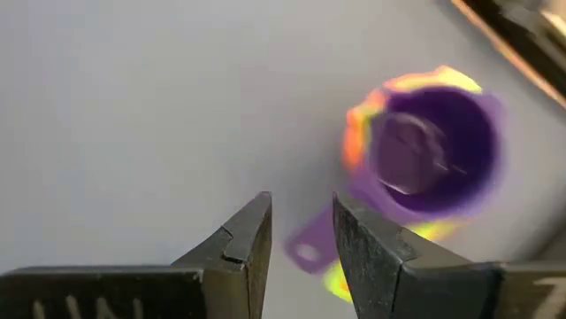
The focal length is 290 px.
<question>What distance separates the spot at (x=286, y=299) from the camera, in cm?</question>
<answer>Roughly 22.6 centimetres.</answer>
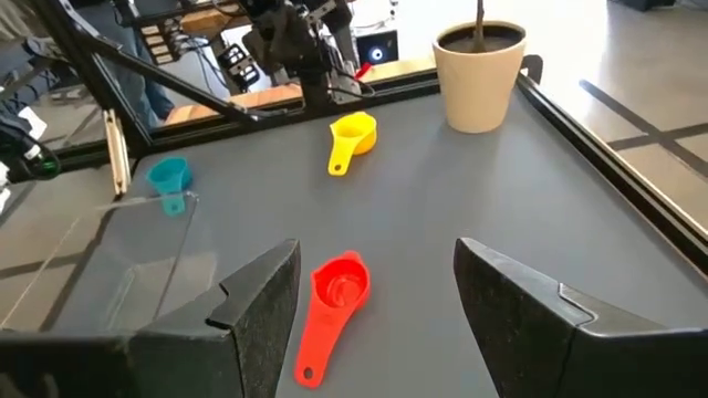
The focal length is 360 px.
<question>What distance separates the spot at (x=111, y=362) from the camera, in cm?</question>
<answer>Roughly 3.4 centimetres.</answer>
